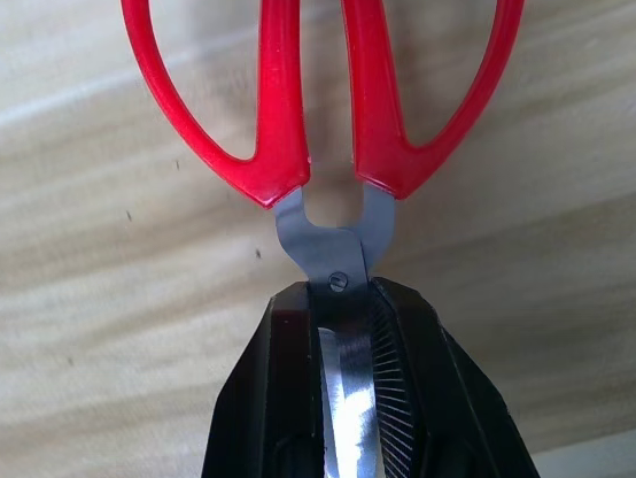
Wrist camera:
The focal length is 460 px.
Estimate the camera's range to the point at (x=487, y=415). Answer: I'd estimate 6.3 cm.
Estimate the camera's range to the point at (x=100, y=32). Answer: I'd estimate 15.7 cm.
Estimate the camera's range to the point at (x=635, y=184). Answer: I'd estimate 13.0 cm.
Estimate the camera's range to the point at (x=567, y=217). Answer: I'd estimate 12.9 cm.
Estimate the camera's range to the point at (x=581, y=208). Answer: I'd estimate 13.0 cm.
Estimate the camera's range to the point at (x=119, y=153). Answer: I'd estimate 14.9 cm.
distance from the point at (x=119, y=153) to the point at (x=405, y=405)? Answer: About 12.7 cm apart.
